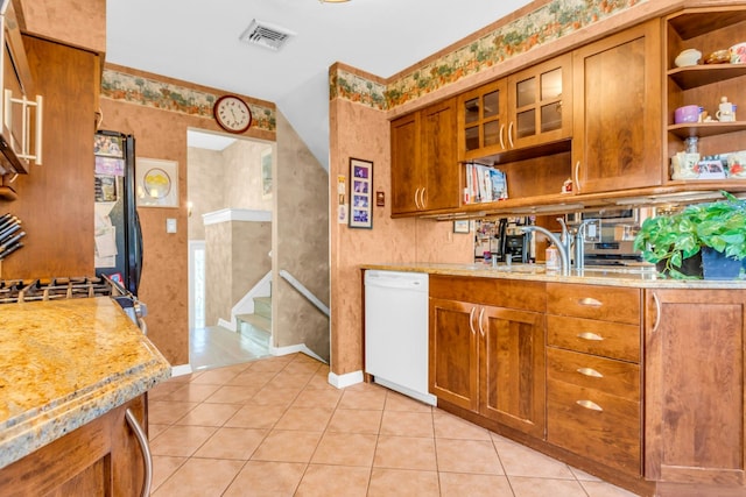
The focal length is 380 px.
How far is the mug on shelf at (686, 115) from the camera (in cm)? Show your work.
Opposite edges: (673, 115), (701, 113)
Actual size ≈ 13.0 cm
Apparent size = √((701 − 673)² + (115 − 113)²) = 28 px
Depth = focal length × actual size ÷ apparent size = 380 × 13.0 ÷ 28 = 176.4 cm
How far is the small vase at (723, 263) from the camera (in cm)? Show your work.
Opposite edges: (701, 263), (745, 263)
Actual size ≈ 18.1 cm
Apparent size = 745 − 701 = 44 px
Depth = focal length × actual size ÷ apparent size = 380 × 18.1 ÷ 44 = 156.3 cm
